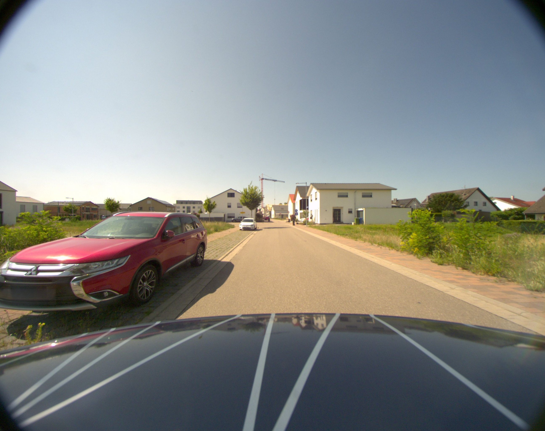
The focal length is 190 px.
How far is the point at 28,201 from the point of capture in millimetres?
54883

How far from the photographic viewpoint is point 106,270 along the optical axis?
2.77 m

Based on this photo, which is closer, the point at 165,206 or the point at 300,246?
the point at 300,246

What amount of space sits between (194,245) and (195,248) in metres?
0.12

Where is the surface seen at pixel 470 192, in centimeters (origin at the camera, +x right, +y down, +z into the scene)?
(5706, -738, 5553)

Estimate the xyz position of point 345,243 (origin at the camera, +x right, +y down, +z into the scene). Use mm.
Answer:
(4176, 1508, 11104)

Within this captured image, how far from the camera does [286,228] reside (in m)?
26.7

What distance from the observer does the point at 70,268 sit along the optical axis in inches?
102

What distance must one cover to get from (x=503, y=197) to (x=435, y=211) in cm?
5811

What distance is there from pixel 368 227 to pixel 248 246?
2043 cm

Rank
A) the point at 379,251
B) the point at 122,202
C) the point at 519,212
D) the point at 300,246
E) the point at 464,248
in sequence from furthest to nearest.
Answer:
the point at 519,212, the point at 122,202, the point at 300,246, the point at 379,251, the point at 464,248

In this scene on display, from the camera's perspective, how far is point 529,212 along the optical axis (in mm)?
39267

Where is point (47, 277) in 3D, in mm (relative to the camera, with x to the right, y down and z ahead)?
(-2962, 780, 2508)

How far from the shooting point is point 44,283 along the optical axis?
7.87 feet

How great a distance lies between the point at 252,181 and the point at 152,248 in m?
25.7

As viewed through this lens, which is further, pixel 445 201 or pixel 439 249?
pixel 445 201

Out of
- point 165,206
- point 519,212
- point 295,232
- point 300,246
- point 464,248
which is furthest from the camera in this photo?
point 165,206

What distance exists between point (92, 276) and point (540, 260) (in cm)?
977

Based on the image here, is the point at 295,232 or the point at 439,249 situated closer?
the point at 439,249

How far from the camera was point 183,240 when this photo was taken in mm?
5009

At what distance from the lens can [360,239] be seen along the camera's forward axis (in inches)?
478

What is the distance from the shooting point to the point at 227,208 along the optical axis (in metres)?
52.4

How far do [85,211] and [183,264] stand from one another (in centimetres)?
10037
